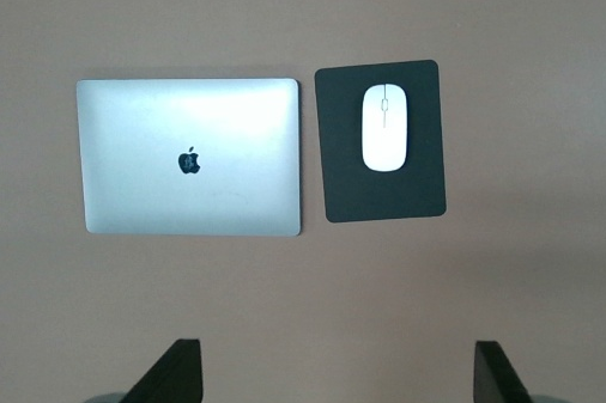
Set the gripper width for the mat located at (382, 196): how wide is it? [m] Just about 0.162m.
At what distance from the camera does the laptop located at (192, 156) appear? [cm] I'd say 63.0cm.
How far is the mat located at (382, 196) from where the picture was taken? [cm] Roughly 63.4cm from the viewpoint.
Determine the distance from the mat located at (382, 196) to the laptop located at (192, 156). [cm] ~26.5cm
